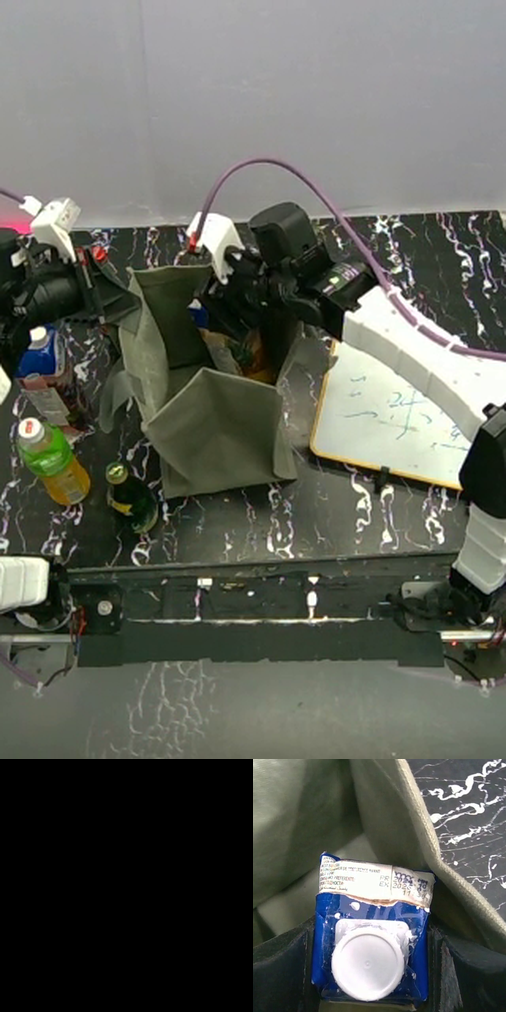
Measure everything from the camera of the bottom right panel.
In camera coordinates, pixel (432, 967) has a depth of 10cm.
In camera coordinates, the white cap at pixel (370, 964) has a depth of 10cm.
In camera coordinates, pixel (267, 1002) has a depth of 7cm.
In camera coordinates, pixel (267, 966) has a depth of 7cm.
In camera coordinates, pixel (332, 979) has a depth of 11cm.
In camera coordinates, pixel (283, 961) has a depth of 8cm.
